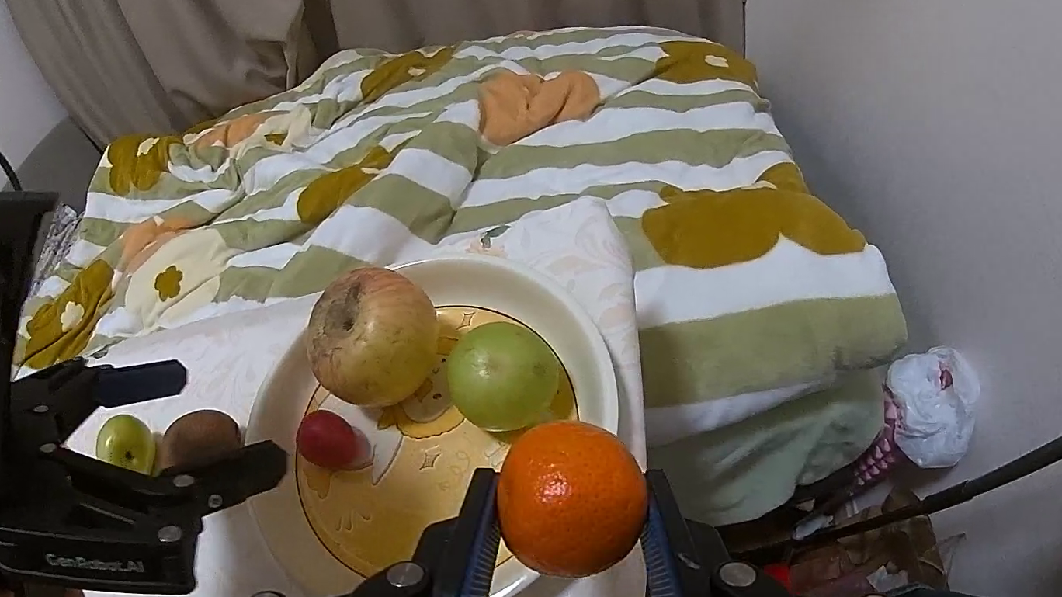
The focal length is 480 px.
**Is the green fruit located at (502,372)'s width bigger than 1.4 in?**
yes

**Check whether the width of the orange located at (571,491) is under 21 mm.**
no

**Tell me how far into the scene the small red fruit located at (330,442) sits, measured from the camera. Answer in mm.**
around 221 mm

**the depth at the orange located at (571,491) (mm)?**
around 99 mm

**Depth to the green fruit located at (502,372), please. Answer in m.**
around 0.205 m

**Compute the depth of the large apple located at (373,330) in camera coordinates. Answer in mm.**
around 207 mm

